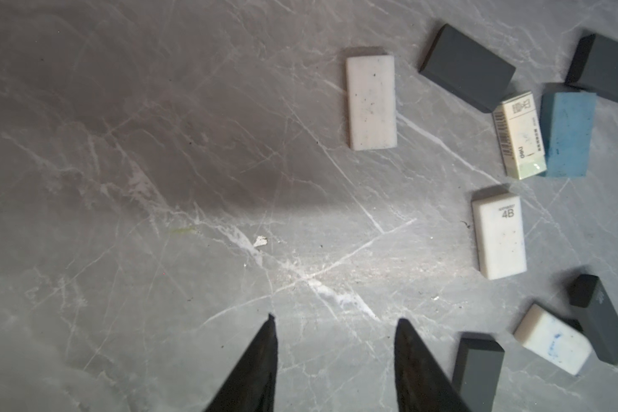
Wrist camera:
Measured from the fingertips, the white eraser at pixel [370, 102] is 10.0 centimeters away.
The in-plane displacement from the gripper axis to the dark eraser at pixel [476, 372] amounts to 8.5 centimeters to the right and 9.1 centimeters down.
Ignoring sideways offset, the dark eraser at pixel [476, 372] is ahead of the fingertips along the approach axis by 4.1 centimeters.
